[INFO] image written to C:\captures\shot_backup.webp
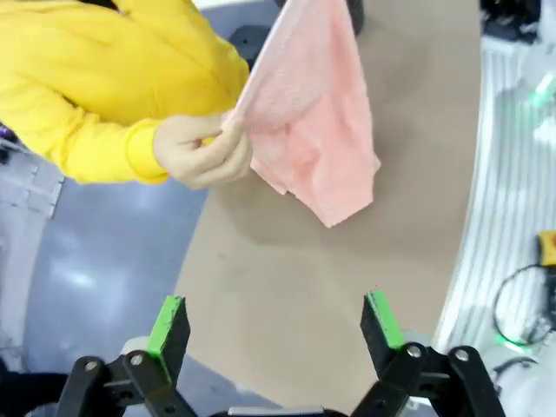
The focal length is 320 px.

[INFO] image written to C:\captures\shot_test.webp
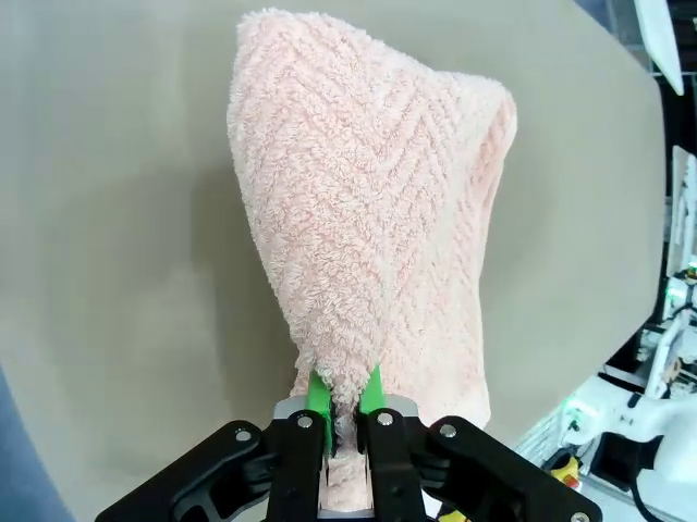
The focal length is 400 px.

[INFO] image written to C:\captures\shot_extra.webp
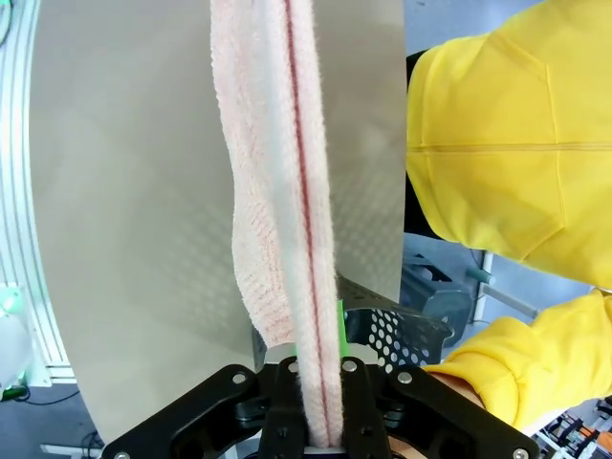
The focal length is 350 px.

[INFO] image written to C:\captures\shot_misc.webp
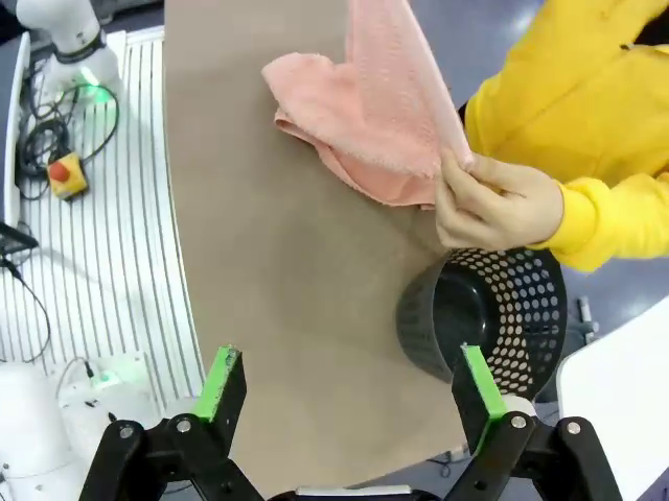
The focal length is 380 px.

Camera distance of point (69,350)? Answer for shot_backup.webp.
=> 2.094 metres
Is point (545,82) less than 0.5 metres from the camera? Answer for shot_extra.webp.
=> yes
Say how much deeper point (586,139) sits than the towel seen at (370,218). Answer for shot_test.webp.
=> 0.309 metres
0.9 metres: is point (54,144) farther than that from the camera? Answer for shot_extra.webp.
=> no
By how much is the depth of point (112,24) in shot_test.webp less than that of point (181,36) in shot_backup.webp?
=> 0.434 metres
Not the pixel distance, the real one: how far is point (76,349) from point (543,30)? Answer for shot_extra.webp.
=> 0.807 metres
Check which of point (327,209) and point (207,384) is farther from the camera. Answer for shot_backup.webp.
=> point (207,384)
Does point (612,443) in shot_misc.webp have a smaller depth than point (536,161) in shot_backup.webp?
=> no
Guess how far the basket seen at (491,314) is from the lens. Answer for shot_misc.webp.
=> 0.662 metres
